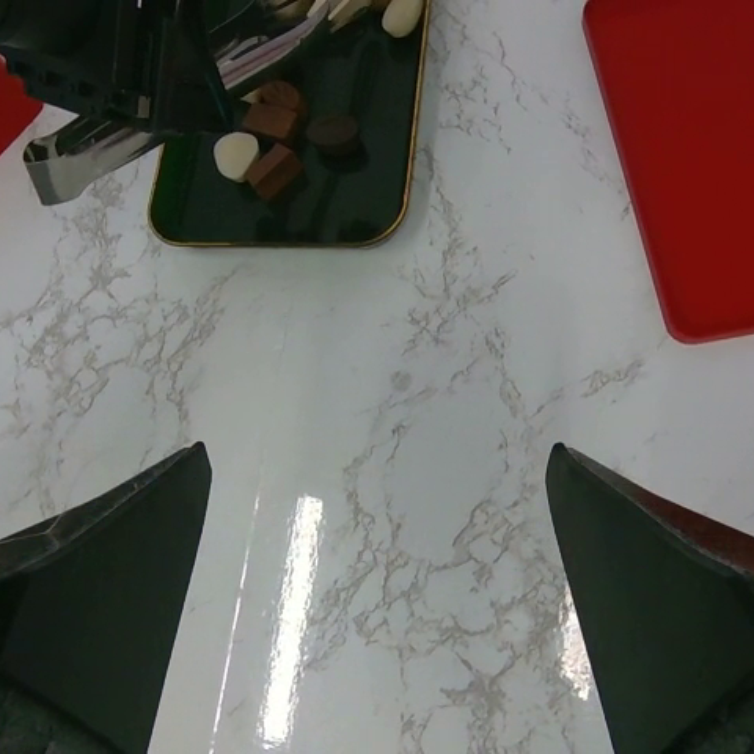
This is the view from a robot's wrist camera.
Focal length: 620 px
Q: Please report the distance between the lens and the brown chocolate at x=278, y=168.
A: approximately 16.1 inches
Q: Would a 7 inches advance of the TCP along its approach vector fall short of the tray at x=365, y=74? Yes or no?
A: yes
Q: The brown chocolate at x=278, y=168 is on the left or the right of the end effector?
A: left
